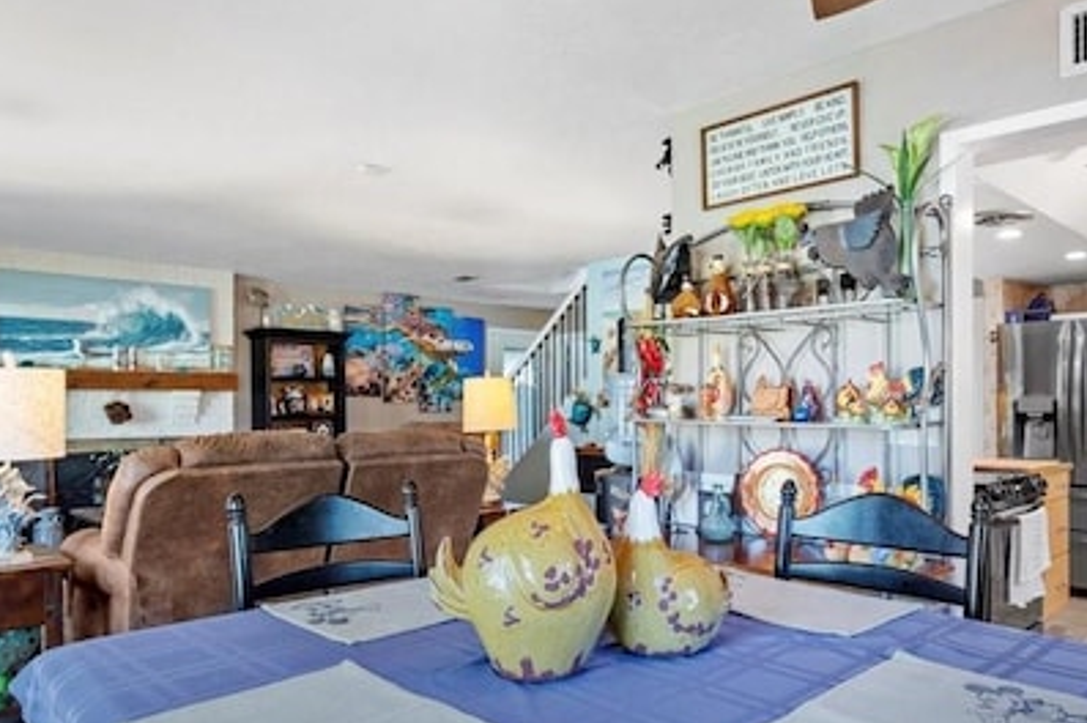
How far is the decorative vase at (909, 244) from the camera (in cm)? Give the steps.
Edges: (908, 201), (908, 297)
Physical size: about 27.2 cm
Size in the image = 297 - 201 = 96 px
Focal length: about 810 px
Distance from the camera = focal length * physical size / size in the image = 810 * 27.2 / 96 = 229.5 cm
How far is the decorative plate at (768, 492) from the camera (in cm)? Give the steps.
Edges: (774, 448), (774, 534)
Physical size: about 28.2 cm
Size in the image = 534 - 448 = 86 px
Distance from the camera = focal length * physical size / size in the image = 810 * 28.2 / 86 = 265.6 cm
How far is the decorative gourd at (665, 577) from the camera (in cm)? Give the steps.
Edges: (654, 475), (645, 655)
Physical size: about 25.1 cm
Size in the image = sqrt((654 - 645)^2 + (655 - 475)^2) = 180 px
Distance from the camera = focal length * physical size / size in the image = 810 * 25.1 / 180 = 113.0 cm
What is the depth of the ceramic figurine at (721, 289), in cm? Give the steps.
Edges: (719, 255), (723, 315)
Physical size: about 20.3 cm
Size in the image = sqrt((723 - 719)^2 + (315 - 255)^2) = 60 px
Distance from the camera = focal length * physical size / size in the image = 810 * 20.3 / 60 = 274.1 cm
